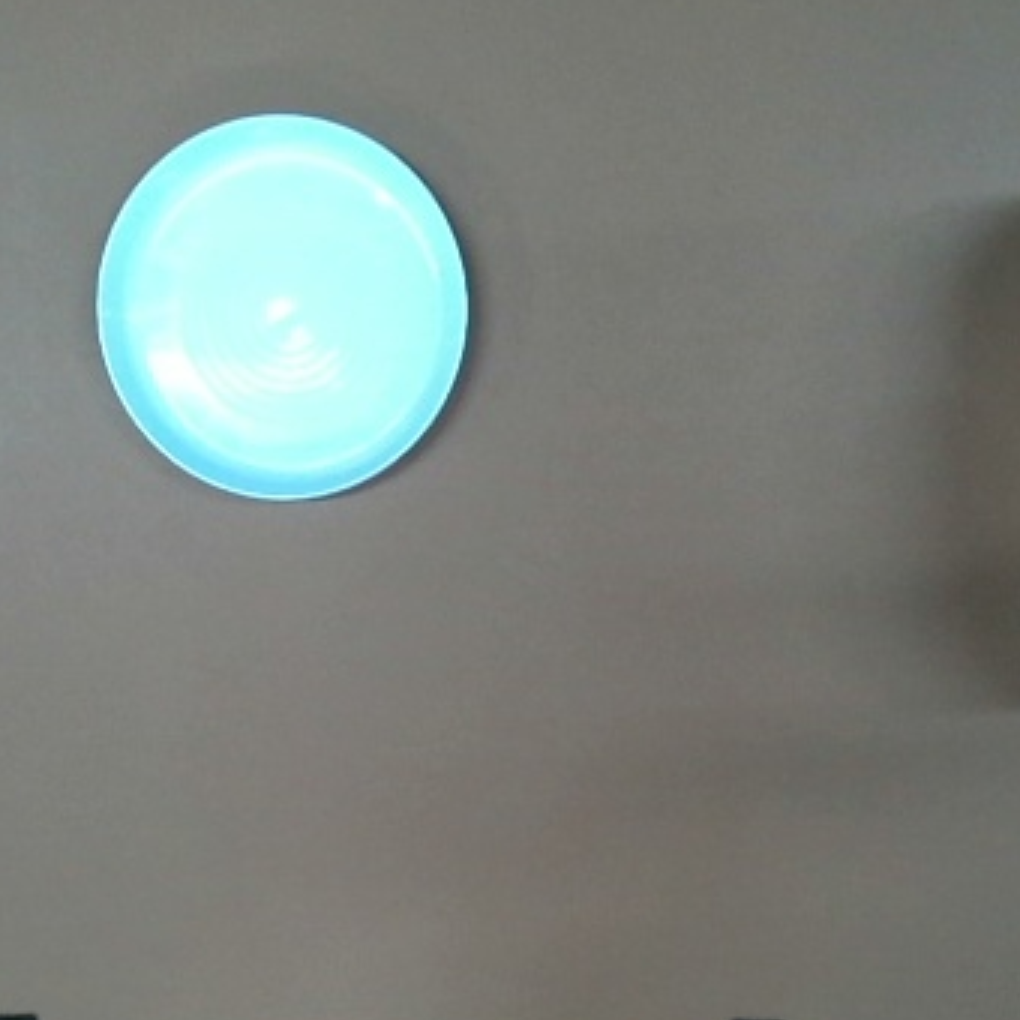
To keep a napkin apart from the blue plate @ column 283, row 307, which side of the photo, left or right, should it be placed on? Answer: right
If you read the photo like a line of Hebrew text, does the blue plate @ column 283, row 307 come before or after the middle? Answer: after
